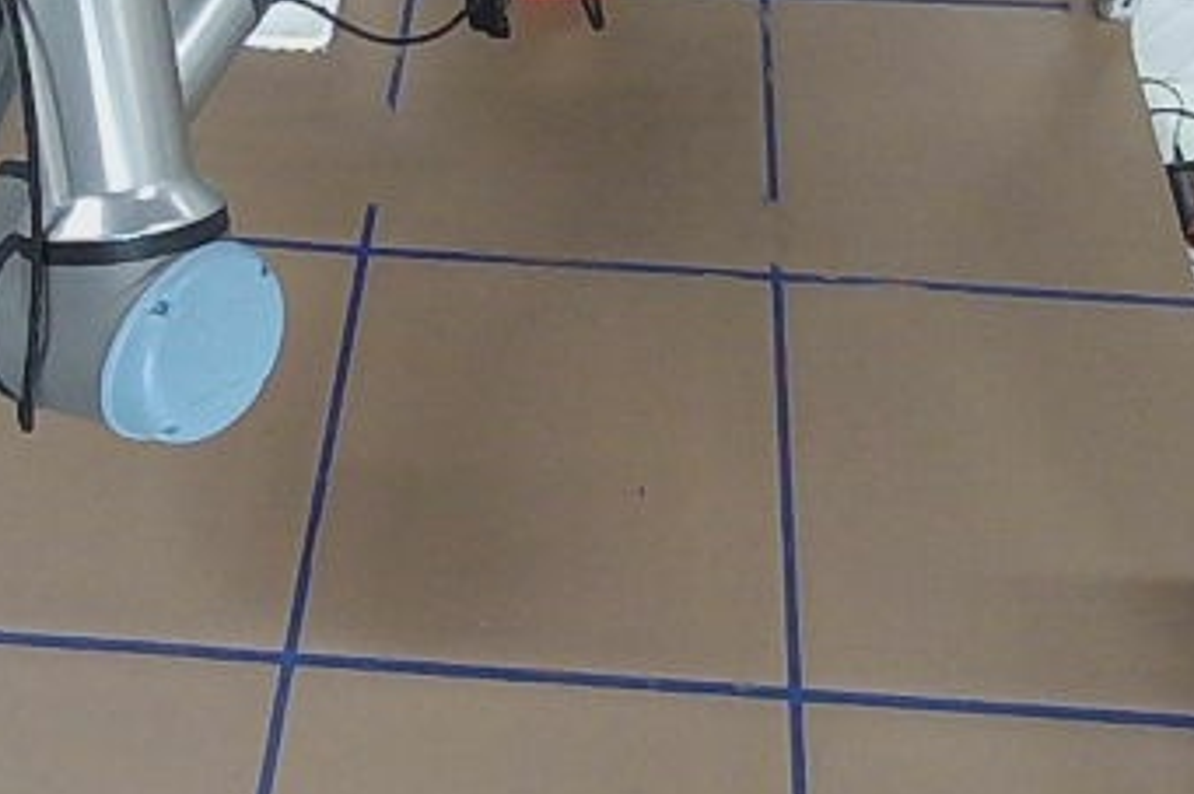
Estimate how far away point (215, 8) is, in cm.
90.4
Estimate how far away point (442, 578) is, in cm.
106.3
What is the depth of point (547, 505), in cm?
109.8
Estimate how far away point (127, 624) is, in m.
1.04
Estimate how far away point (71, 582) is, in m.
1.06
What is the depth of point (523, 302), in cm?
122.2
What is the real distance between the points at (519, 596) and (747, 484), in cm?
22.0
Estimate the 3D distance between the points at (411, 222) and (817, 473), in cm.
45.7
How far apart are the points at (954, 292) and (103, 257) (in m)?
0.83
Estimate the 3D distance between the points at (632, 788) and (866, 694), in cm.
19.9
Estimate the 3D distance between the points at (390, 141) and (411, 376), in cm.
28.9
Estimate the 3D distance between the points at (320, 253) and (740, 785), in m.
0.62
